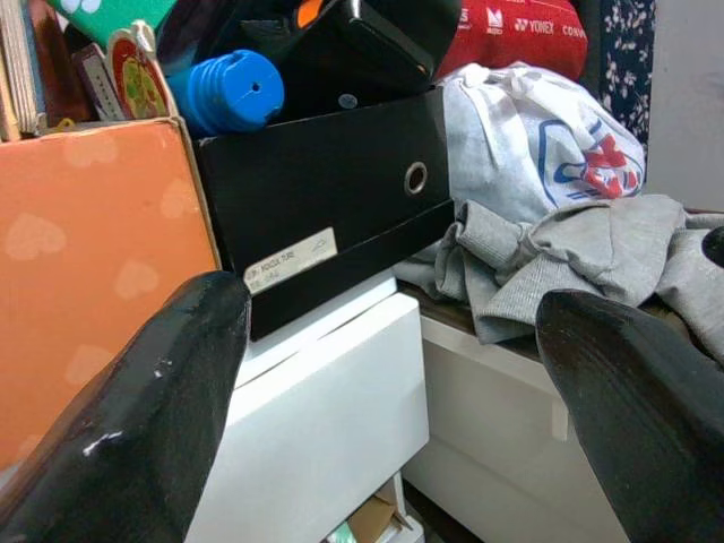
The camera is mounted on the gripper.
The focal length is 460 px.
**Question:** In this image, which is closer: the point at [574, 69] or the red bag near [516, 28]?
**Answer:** the red bag near [516, 28]

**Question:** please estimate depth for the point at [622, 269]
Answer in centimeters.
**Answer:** about 31 cm

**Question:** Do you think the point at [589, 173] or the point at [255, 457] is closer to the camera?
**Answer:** the point at [255, 457]

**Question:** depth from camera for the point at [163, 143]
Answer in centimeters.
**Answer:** about 20 cm

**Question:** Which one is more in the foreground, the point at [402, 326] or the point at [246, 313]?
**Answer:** the point at [246, 313]

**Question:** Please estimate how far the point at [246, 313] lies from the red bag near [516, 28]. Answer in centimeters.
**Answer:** about 52 cm

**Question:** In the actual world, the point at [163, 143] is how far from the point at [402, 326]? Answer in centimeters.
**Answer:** about 20 cm

